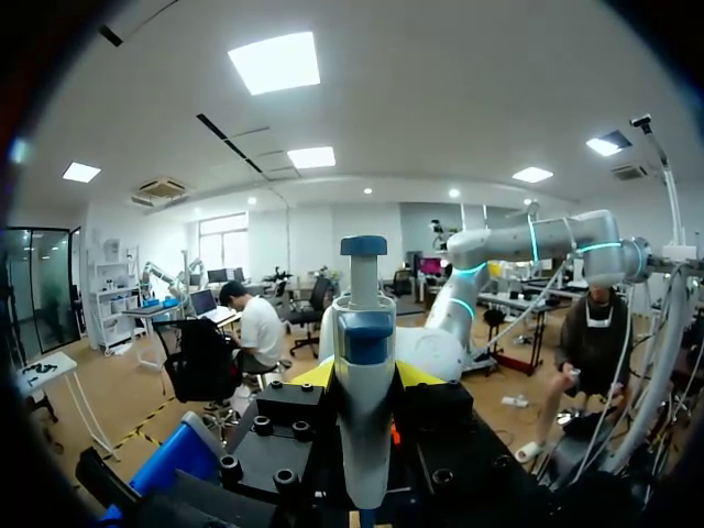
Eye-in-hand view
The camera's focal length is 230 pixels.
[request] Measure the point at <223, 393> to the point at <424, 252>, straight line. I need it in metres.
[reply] 5.056 m
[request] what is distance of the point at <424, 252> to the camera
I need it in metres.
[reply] 5.413 m
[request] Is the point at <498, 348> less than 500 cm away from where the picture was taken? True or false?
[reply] true
